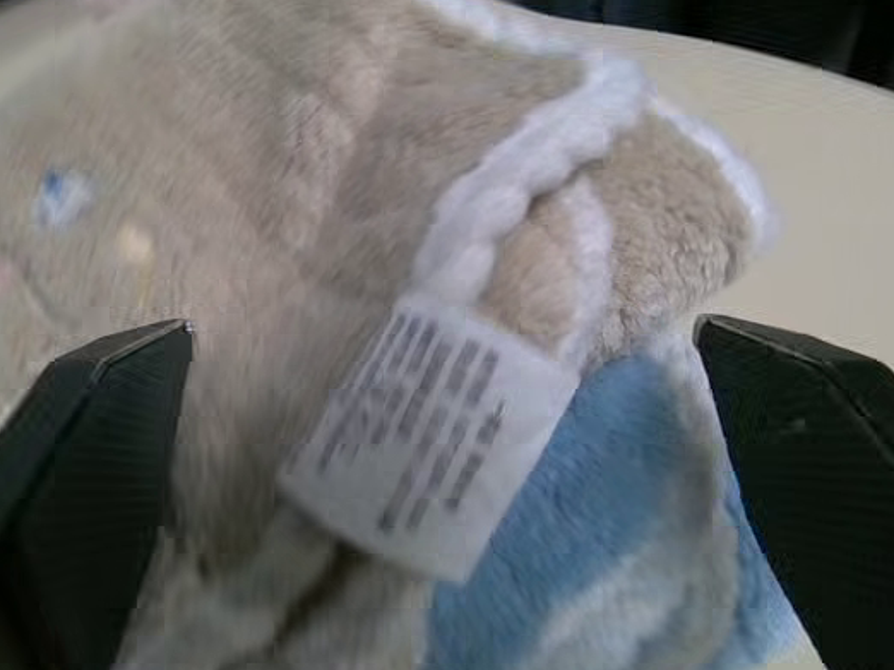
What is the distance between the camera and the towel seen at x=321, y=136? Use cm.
12.6 cm
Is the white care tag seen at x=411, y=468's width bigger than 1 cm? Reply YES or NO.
YES
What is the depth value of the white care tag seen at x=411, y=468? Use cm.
7.4 cm
